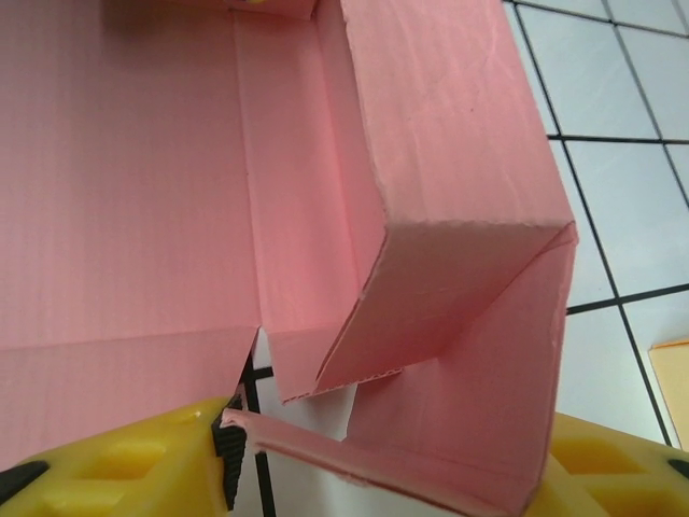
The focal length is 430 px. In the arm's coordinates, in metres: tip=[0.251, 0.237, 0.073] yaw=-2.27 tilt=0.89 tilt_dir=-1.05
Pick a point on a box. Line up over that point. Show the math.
Box: at (130, 183)
Spot straight below the gripper: (280, 421)
Gap right in the image ≈ -0.060 m
Gap up in the image ≈ 0.080 m
Image right, in the arm's axes = (cos(yaw), sin(yaw)) = (cos(-2.27), sin(-2.27)) = (-0.644, -0.765)
Image up, in the arm's axes = (-sin(yaw), cos(yaw)) = (0.765, -0.644)
Move = gap right × image right + gap up × image up = -0.060 × (-0.644, -0.765) + 0.080 × (0.765, -0.644) = (0.100, -0.006) m
Target = tip + move = (0.251, 0.237) + (0.100, -0.006) = (0.351, 0.231) m
Distance to move = √(0.100² + (-0.006)²) = 0.100 m
Lined up before moving (within 0.02 m)? 0.100 ≥ 0.02, so no
